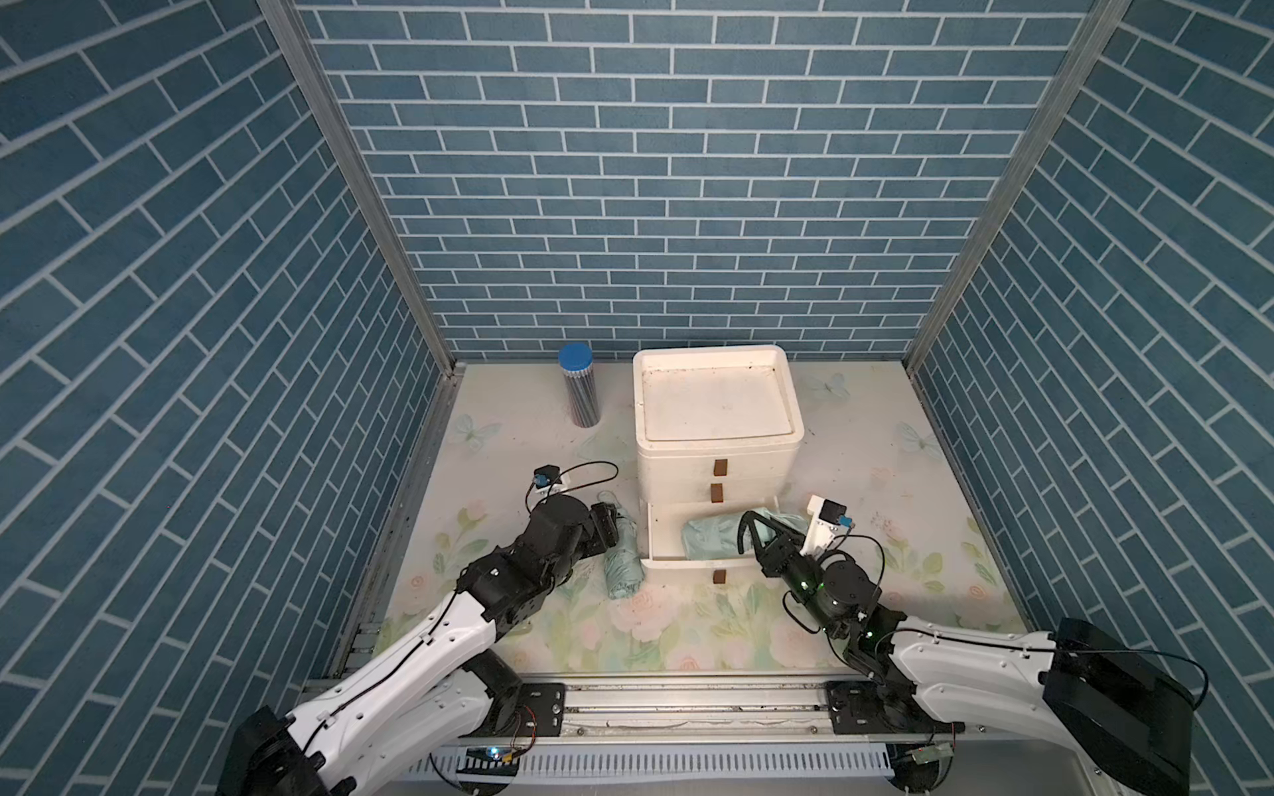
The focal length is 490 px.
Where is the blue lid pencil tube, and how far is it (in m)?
(575, 359), 0.961 m
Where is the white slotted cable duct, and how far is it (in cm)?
(819, 761), 71.6 cm
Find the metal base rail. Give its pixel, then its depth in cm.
(599, 711), 76.7 cm
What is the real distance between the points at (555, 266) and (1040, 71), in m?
0.915
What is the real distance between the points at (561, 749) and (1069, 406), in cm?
96.1
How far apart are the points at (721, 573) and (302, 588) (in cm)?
66.8
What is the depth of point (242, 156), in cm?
66.9
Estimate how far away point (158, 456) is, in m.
0.548
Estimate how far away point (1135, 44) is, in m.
0.689
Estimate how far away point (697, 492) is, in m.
0.882
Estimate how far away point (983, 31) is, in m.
0.744
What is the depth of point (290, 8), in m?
0.709
